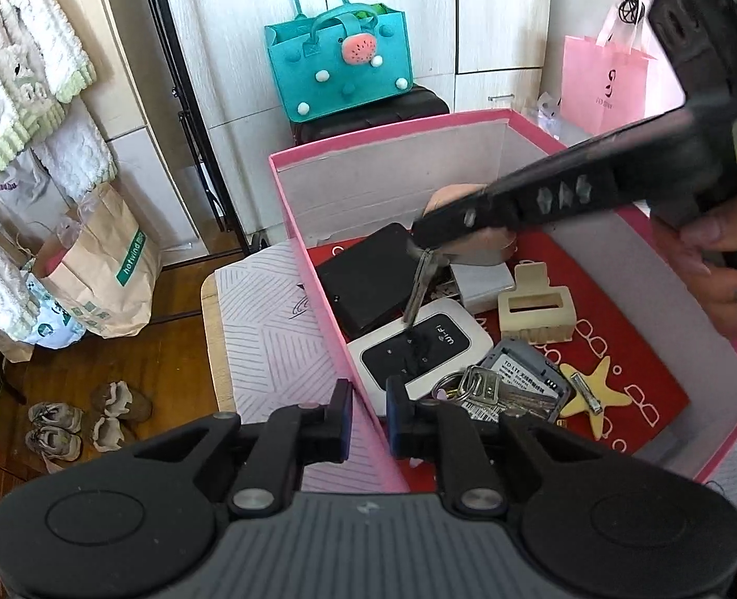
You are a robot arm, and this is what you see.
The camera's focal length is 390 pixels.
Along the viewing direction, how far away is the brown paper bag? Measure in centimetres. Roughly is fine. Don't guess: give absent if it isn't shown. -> 79
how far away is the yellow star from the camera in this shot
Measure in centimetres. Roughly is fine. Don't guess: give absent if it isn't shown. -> 21
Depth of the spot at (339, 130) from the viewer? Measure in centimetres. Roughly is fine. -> 77
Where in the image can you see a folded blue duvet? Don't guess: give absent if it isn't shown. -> absent
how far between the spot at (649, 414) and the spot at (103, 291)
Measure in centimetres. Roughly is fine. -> 103
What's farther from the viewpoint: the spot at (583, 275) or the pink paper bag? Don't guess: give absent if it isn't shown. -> pink paper bag
